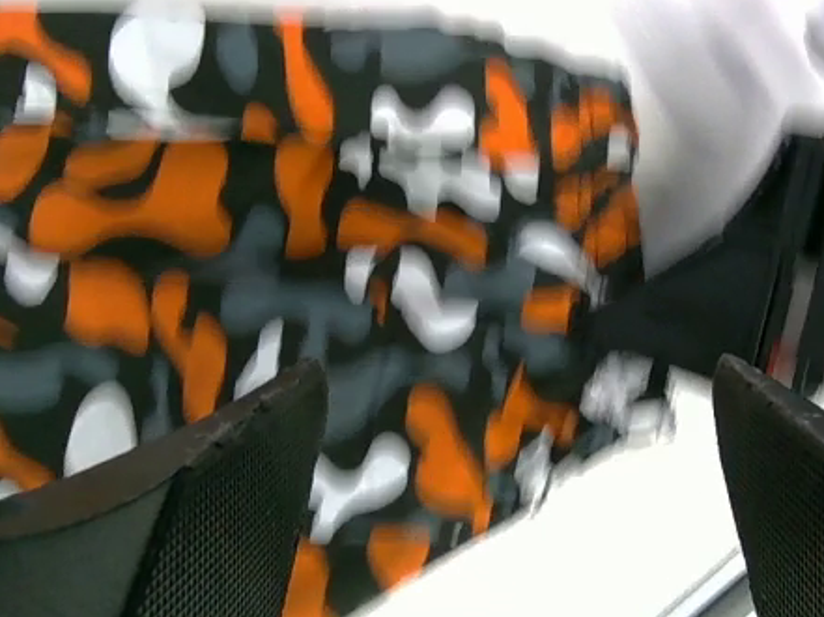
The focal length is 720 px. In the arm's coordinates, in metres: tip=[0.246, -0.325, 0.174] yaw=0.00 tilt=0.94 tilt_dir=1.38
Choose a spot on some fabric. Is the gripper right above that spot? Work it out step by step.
Fabric: pixel (180, 202)
Going straight down, the gripper lands at: (431, 345)
Error right in the image ≈ -0.087 m
Error up in the image ≈ 0.051 m
Image right, in the arm's axes = (cos(yaw), sin(yaw)) = (cos(0.00), sin(0.00)) = (1.000, 0.000)
Image up, in the arm's axes = (-sin(yaw), cos(yaw)) = (0.000, 1.000)
Move = error right × image right + error up × image up = -0.087 × (1.000, 0.000) + 0.051 × (0.000, 1.000) = (-0.087, 0.051) m
Goal = tip + move = (0.246, -0.325) + (-0.087, 0.051) = (0.159, -0.274) m
Length of the move = √((-0.087)² + 0.051²) = 0.101 m
Lined up (within 0.02 m)? 0.101 ≥ 0.02, so no
